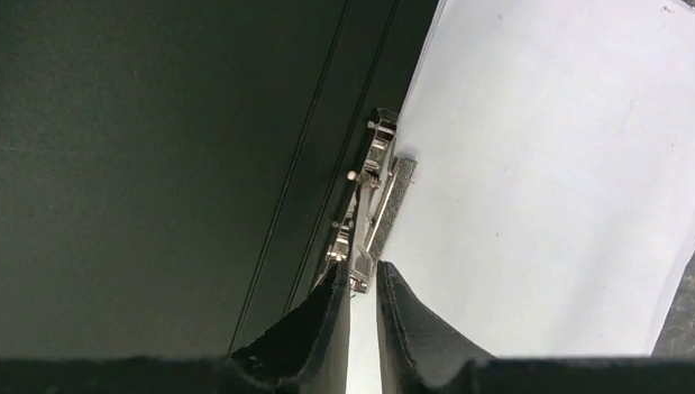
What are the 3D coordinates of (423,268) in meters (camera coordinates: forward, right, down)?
(0.251, 0.040, 0.038)

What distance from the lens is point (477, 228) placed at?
252 mm

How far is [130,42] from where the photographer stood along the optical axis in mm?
190

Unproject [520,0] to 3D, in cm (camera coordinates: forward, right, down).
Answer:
(22.4, 8.0, -9.1)

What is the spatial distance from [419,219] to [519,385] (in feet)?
0.70

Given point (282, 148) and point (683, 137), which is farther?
point (683, 137)

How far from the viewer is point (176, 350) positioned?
0.23 metres

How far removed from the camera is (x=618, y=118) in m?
0.26

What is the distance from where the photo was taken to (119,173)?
202 mm

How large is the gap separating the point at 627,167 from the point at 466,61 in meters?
0.12

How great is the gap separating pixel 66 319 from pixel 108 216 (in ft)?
0.17

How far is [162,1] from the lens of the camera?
190 millimetres

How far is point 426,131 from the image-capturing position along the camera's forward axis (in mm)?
230

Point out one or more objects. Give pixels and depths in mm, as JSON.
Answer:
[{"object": "metal spine clip", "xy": [374, 185], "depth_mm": 225}]

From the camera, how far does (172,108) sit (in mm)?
200

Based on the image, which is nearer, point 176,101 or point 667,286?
point 176,101

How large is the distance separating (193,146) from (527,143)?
16.1cm

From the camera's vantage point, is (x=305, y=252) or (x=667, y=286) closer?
(x=305, y=252)
